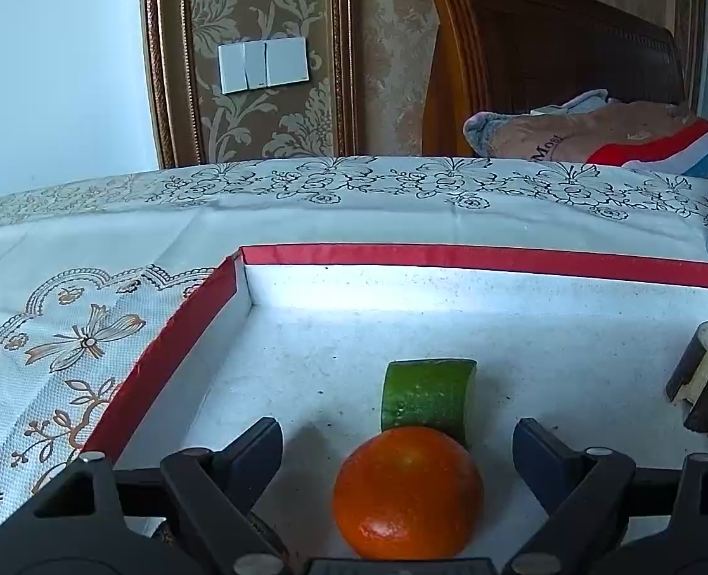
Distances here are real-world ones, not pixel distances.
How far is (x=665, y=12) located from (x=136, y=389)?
9.224ft

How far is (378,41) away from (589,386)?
994 mm

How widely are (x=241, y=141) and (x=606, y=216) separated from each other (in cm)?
67.5

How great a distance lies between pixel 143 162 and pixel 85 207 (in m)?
0.352

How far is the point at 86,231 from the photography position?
38.2cm

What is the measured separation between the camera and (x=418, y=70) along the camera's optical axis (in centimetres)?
106.8

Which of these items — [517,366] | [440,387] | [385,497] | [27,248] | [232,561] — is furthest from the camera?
[27,248]

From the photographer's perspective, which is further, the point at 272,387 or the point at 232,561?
the point at 272,387

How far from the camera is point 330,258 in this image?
235mm

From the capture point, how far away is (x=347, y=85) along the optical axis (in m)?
0.919

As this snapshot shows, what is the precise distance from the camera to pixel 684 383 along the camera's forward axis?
156mm

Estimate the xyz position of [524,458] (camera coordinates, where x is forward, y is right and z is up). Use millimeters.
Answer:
(122, 47, -48)

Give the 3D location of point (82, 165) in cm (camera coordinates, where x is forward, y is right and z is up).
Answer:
(72.4, -48.4, 22.0)

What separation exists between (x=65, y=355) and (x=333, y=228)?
0.200 m

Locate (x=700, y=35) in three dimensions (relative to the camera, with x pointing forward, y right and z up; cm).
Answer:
(223.4, 227.4, 177.3)

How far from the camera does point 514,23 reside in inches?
41.82

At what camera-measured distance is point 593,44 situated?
4.317 ft

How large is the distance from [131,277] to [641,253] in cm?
35.3

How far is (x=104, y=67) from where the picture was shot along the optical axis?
0.662 m

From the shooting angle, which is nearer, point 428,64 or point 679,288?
point 679,288

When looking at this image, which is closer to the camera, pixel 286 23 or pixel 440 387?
pixel 440 387

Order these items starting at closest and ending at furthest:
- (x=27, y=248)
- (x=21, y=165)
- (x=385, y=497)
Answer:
(x=385, y=497)
(x=27, y=248)
(x=21, y=165)

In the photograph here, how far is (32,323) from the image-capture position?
0.258 meters
